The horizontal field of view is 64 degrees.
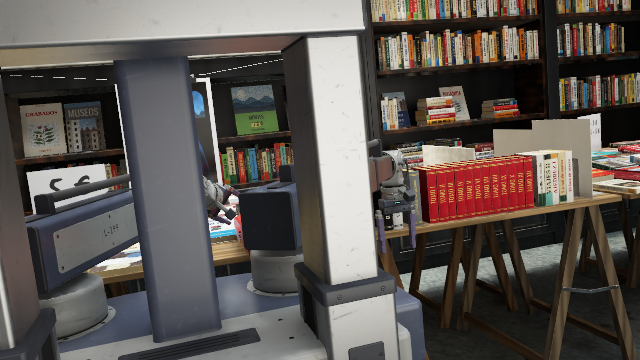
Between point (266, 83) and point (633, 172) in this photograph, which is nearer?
point (633, 172)

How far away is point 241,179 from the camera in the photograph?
307.8 cm

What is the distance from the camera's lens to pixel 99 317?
2.284ft

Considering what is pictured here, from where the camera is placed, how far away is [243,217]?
741 mm

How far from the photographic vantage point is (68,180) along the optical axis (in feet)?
8.984

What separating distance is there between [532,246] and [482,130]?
920mm

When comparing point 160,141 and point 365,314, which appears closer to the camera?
point 365,314

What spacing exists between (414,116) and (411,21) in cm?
69.7

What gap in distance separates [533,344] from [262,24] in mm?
2212

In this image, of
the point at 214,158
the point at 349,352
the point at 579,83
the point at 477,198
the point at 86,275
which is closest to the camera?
the point at 349,352

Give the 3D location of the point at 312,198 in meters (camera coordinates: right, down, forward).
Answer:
(-0.008, 0.020, 0.547)

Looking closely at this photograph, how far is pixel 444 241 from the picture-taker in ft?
11.293

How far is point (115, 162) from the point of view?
10.202 feet

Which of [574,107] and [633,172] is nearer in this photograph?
[633,172]

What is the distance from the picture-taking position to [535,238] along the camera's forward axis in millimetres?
3685

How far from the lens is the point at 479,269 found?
3336 millimetres

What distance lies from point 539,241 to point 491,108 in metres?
1.028

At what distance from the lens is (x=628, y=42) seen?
13.710ft

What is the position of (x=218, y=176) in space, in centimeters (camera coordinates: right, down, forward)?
(-58.2, -2.0, 293.2)

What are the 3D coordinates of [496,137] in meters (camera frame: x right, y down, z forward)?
(0.787, -0.190, 2.280)

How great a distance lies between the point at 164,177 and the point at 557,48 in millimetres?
3644

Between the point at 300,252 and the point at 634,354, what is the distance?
6.203 feet

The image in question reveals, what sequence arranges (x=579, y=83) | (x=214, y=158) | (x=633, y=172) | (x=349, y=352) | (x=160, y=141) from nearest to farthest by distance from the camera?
(x=349, y=352)
(x=160, y=141)
(x=633, y=172)
(x=214, y=158)
(x=579, y=83)
